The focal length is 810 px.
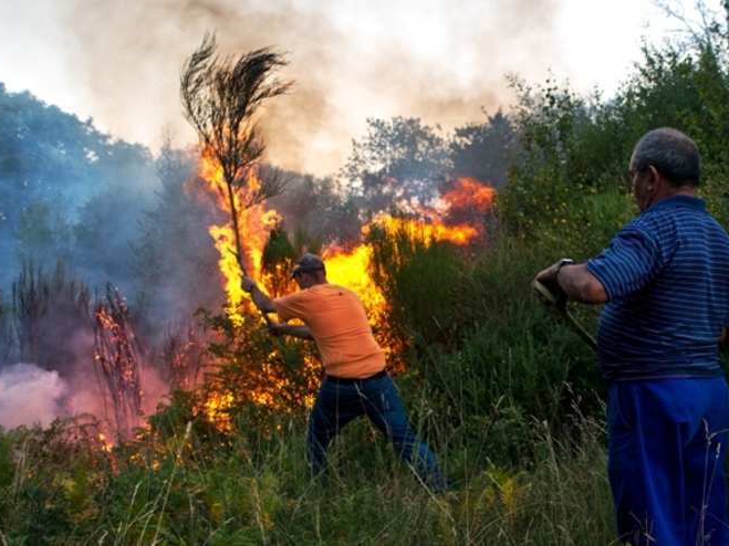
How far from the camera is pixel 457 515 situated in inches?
155

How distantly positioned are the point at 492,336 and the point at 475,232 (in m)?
5.56

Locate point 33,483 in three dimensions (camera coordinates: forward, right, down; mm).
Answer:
(3893, -1598, 1018)

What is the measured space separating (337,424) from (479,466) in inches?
48.2

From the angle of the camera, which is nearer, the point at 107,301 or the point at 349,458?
the point at 349,458

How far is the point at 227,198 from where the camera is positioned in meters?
8.53

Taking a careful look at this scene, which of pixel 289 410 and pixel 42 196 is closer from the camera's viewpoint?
pixel 289 410

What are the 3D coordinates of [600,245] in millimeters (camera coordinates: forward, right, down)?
(8461, 2463, -283)

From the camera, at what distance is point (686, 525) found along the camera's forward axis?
10.2 ft

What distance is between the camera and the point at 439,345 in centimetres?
800

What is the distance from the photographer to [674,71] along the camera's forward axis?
1385 cm

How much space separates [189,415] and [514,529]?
3.90 m

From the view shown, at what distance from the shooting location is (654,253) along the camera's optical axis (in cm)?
296

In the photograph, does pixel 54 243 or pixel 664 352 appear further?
pixel 54 243

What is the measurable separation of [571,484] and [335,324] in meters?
2.06

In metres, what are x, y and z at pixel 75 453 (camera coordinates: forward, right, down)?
(6.03, -2.16, 1.35)

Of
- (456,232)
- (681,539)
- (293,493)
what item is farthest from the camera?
(456,232)

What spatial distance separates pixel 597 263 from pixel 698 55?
1201 cm

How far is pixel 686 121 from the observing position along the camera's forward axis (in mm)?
11419

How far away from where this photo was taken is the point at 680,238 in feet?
9.92

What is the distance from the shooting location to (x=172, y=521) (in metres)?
3.46

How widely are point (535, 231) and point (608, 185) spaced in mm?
2067

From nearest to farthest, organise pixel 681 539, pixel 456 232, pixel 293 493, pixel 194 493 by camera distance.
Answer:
pixel 681 539 < pixel 194 493 < pixel 293 493 < pixel 456 232
